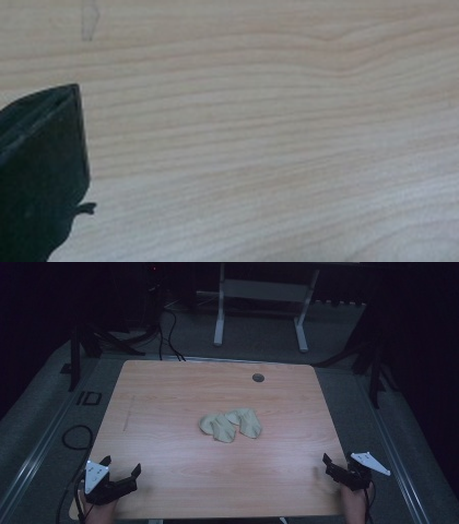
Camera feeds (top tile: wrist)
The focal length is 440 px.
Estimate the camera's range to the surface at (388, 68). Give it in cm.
Roughly 21.0 cm

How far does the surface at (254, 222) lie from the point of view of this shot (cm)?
Roughly 15.0 cm

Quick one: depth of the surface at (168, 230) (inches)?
Roughly 5.8 in

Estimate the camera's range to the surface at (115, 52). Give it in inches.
Roughly 8.3 in

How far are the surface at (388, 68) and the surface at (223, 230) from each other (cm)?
Roughly 11.9 cm

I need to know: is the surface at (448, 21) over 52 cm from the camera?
No

